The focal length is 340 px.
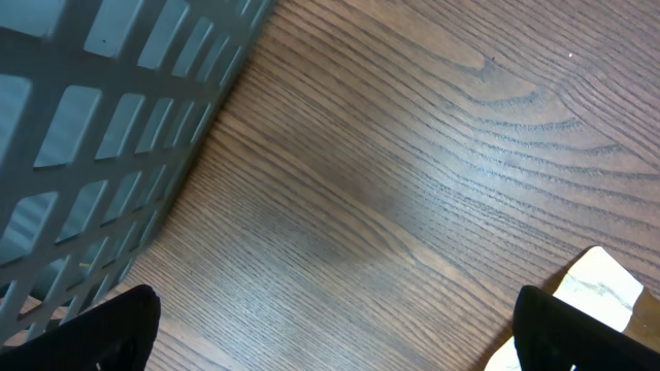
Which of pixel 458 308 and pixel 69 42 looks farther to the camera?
pixel 458 308

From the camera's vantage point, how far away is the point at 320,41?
0.22m

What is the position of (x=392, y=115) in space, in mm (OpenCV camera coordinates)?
(41, -47, 225)

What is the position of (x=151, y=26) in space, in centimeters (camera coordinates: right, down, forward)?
(-5.6, -5.0, 10.4)

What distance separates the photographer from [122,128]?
13.0 cm

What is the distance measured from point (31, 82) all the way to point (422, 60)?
0.20m

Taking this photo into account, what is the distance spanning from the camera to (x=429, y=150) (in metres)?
0.23

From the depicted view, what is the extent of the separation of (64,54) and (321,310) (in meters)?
0.22

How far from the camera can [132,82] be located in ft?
0.36

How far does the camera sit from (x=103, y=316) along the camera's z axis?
0.243ft

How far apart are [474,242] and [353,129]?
11.4 cm

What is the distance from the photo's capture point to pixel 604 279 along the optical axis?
0.22 m

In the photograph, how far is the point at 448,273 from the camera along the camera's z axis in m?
0.23

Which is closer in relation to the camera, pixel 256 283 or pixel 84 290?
pixel 84 290

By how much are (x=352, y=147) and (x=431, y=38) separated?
87mm

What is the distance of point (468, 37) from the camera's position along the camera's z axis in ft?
0.70

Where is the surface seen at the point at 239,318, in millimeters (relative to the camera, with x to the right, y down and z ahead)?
(-70, 101, 255)

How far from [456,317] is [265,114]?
197mm

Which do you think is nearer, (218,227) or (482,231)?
(482,231)

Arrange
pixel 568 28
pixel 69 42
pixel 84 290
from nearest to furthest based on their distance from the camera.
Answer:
pixel 69 42 → pixel 84 290 → pixel 568 28

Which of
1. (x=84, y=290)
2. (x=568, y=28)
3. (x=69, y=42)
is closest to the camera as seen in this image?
(x=69, y=42)

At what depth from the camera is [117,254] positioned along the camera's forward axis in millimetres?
179

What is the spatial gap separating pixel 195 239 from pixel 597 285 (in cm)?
28.1
